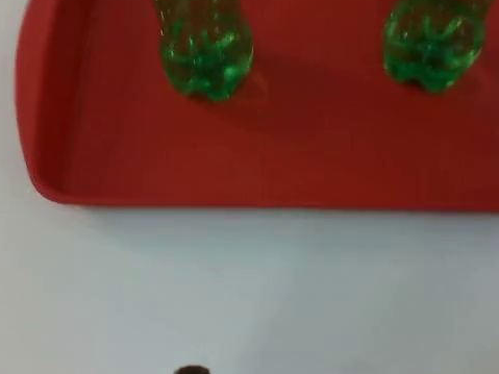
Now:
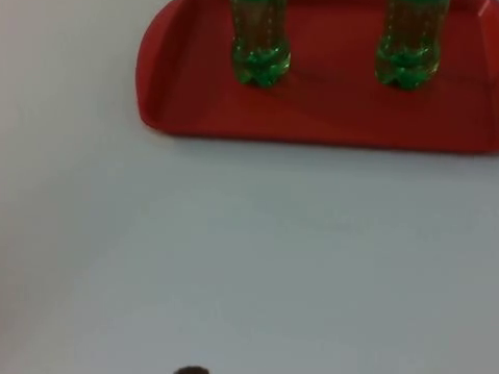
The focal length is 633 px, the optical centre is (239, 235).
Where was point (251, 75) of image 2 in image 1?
[197, 85]
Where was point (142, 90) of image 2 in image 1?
[29, 132]
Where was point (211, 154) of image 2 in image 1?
[151, 237]
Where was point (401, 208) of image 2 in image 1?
[448, 324]
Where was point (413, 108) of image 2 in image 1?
[446, 127]
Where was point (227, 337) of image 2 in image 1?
out of view
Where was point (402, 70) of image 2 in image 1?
[428, 64]
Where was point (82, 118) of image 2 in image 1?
out of view
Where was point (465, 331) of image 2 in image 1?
out of view
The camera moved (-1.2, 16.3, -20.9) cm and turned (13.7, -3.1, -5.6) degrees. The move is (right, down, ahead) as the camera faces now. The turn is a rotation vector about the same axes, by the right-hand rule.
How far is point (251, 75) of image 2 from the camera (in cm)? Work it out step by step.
Same point in image 1: (197, 85)
Lens distortion: small
Corrected for the turn = (197, 85) rotated by (-13.7, 3.1, 5.6) degrees = (239, 237)
Parallax in y = 237 - 75 = 162 px
Pixels from centre = 237 - 235 = 2 px
Depth = (focal length × move down - pixels from centre × move ahead) / parallax = (633 × 16.3 - 2 × (-20.9)) / 162 = (10317.9 - (-41.8)) / 162 = 10359.7 / 162 = 63.9 cm
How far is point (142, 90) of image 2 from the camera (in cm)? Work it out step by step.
Same point in image 1: (29, 132)
Lens distortion: small
Corrected for the turn = (29, 132) rotated by (-13.7, 3.1, 5.6) degrees = (72, 267)
Parallax in y = 267 - 90 = 177 px
Pixels from centre = 267 - 235 = 32 px
Depth = (focal length × move down - pixels from centre × move ahead) / parallax = (633 × 16.3 - 32 × (-20.9)) / 177 = (10317.9 - (-668.8)) / 177 = 10986.7 / 177 = 62.1 cm
